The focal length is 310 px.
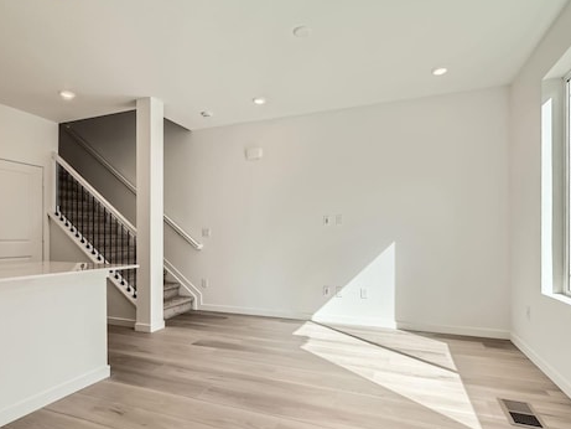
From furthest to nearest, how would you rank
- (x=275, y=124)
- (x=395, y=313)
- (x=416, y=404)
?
(x=275, y=124) → (x=395, y=313) → (x=416, y=404)

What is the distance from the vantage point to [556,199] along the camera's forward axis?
2.58 meters

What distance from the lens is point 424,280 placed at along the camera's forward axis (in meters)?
3.65

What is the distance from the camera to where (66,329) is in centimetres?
218

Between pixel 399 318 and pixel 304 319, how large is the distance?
4.02 feet

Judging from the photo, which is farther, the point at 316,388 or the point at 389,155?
the point at 389,155

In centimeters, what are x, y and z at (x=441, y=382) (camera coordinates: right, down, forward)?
(121, 131, 232)

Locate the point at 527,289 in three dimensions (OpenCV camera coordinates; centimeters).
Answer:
(229, 72, 290)

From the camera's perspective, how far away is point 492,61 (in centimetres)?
298

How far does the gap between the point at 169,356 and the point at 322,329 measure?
1811mm

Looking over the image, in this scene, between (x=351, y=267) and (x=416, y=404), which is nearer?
(x=416, y=404)

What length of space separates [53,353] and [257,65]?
2896 millimetres

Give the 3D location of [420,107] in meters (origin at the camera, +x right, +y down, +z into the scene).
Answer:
(1.62, -1.27, 3.79)

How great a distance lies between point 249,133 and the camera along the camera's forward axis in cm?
454

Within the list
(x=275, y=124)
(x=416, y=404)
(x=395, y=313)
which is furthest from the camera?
(x=275, y=124)

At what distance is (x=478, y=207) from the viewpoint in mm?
3515

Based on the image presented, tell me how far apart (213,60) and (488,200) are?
325cm

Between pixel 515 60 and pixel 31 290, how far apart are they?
14.4ft

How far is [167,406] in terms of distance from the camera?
1969 mm

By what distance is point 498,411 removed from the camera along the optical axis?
1936 millimetres

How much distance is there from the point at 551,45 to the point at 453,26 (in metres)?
0.81

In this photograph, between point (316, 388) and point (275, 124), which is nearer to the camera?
point (316, 388)

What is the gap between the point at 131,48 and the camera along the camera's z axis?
2.70 meters
